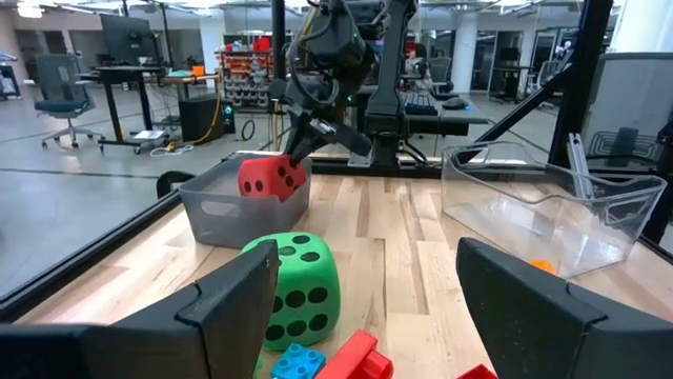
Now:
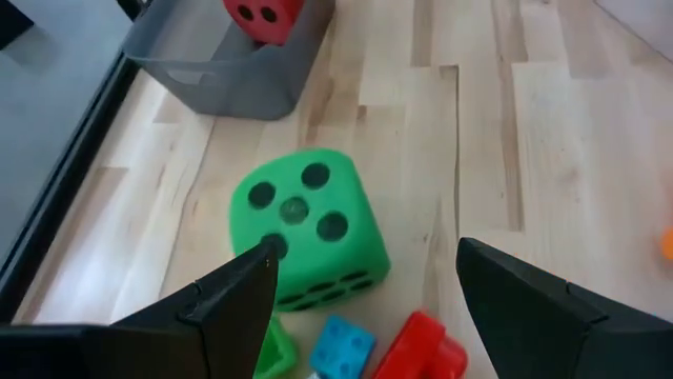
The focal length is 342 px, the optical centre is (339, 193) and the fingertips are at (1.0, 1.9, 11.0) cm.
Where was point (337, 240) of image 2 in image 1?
[312, 261]
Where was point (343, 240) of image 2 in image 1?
[316, 262]
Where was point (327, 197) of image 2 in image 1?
[308, 247]
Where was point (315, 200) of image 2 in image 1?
[300, 248]
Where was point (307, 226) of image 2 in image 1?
[294, 256]
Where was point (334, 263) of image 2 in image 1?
[309, 272]
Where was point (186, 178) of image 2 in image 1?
[181, 276]
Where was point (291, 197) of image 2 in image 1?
[285, 246]
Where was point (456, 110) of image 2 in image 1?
[384, 257]
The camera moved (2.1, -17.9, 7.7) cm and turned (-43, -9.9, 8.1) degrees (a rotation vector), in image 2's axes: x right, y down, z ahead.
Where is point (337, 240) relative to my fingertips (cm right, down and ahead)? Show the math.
In image 1: (312, 261)
Lens distortion: small
With the camera's turn undone = (312, 261) rotated by (43, 9.9, -8.1) degrees = (365, -20)
Disparity in y = -20 - 240 = -260 px
Pixels from centre = -20 - 193 = -213 px
Depth = (focal length * move down - pixels from centre * move ahead) / disparity = (342 * (-17.9) - (-213) * 7.7) / (-260) = (-6121.8 - (-1640.1)) / (-260) = -4481.7 / (-260) = 17.2 cm
Right of the camera = (x - centre x) * depth / focal length = (337 - 339) * 17.2 / 342 = -0.1 cm
Down from the camera = (y - centre y) * depth / focal length = (240 - 193) * 17.2 / 342 = 2.4 cm
From the fingertips = (right, down, depth) - fingertips = (-0.1, 2.4, 17.2) - (1.0, 1.9, 11.0) = (-1.1, 0.5, 6.2) cm
Between the fingers? no
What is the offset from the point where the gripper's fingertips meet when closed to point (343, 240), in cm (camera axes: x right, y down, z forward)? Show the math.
In image 1: (316, 262)
Lens distortion: small
With the camera's turn undone = (316, 262) rotated by (43, 9.9, -8.1) degrees = (370, -19)
Disparity in y = -19 - 240 = -259 px
Pixels from centre = -19 - 193 = -212 px
Depth = (focal length * move down - pixels from centre * move ahead) / disparity = (342 * (-17.9) - (-212) * 7.7) / (-259) = (-6121.8 - (-1632.4)) / (-259) = -4489.4 / (-259) = 17.3 cm
Right of the camera = (x - centre x) * depth / focal length = (343 - 339) * 17.3 / 342 = 0.2 cm
Down from the camera = (y - centre y) * depth / focal length = (240 - 193) * 17.3 / 342 = 2.4 cm
From the fingertips = (right, down, depth) - fingertips = (0.2, 2.4, 17.3) - (1.0, 1.9, 11.0) = (-0.8, 0.5, 6.3) cm
Between the fingers? no
